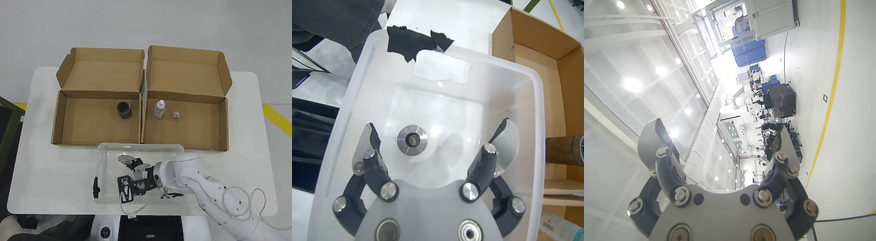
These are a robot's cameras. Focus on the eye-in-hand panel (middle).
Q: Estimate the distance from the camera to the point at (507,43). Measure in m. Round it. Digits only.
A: 0.19
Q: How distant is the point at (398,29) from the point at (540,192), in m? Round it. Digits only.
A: 0.21
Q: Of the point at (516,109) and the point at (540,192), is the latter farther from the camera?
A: No
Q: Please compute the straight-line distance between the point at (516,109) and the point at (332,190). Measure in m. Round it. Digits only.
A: 0.21
